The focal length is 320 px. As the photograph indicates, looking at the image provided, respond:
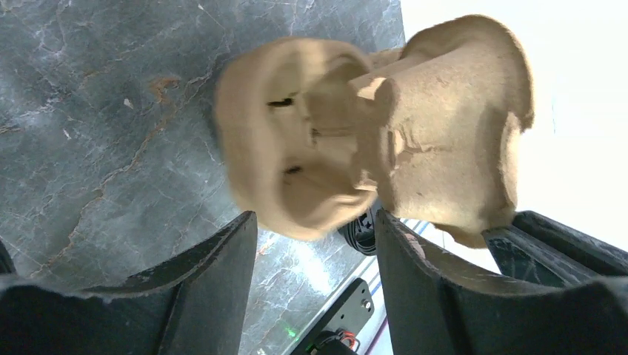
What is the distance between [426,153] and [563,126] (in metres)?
0.306

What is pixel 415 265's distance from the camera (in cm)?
8.8

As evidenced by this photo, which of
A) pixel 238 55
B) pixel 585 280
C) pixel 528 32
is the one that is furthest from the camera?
pixel 528 32

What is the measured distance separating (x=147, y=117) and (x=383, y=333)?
1.424 feet

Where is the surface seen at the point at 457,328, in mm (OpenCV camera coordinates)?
(27, 29, 63)

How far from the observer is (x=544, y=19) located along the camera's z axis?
29.7cm

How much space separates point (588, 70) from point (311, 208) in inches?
11.92

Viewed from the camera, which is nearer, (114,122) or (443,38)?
(443,38)

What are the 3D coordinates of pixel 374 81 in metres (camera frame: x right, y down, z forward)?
(0.023, -0.040, 0.133)

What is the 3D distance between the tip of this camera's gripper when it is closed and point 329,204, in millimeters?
36

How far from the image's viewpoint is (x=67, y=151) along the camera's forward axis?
0.164 m

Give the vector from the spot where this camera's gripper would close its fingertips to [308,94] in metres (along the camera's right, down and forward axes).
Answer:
(-0.004, -0.068, 0.038)

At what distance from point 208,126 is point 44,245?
0.110 m

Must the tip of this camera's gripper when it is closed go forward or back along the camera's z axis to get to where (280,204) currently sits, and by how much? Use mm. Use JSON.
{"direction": "forward", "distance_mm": 28}

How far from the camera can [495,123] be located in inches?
4.44

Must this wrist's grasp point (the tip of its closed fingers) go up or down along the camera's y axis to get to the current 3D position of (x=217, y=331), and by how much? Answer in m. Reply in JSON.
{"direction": "down", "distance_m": 0.025}

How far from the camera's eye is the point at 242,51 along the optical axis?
0.719ft

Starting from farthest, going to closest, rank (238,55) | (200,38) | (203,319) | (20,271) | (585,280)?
(238,55), (200,38), (20,271), (585,280), (203,319)

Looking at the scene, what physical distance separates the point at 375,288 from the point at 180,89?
1.130 feet

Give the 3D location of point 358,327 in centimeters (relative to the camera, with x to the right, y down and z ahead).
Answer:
(4.9, 18.7, 40.0)

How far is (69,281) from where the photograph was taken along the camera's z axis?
0.177 metres

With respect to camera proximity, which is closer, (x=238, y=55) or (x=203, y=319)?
(x=203, y=319)

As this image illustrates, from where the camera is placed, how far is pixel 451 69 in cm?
11.2

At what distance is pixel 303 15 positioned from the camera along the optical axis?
0.248 m

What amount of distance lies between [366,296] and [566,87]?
314 millimetres

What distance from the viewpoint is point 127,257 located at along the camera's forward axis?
7.72 inches
